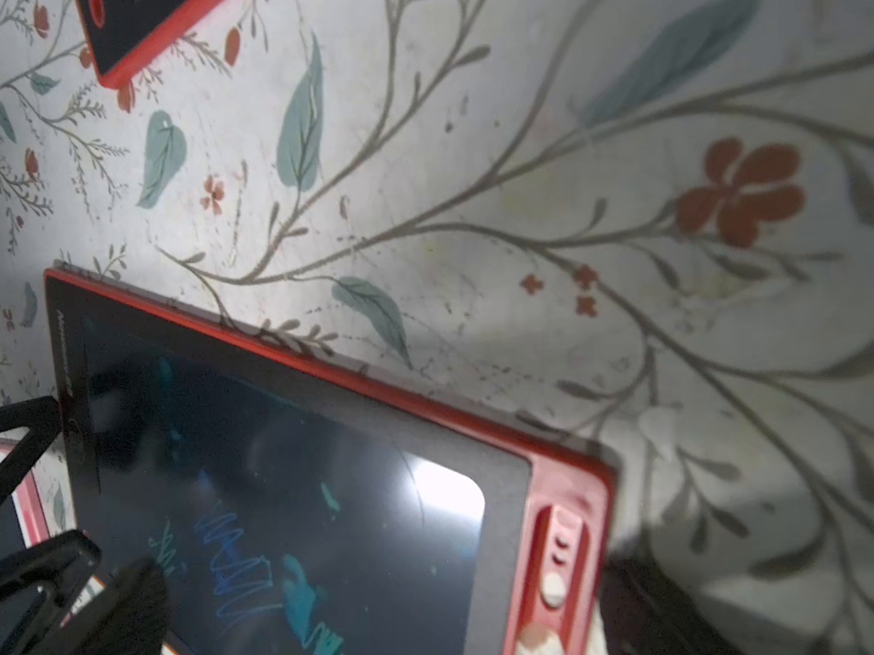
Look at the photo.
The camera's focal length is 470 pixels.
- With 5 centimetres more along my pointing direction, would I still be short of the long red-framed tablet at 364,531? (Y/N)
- N.
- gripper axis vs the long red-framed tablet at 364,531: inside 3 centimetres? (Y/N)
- Y.
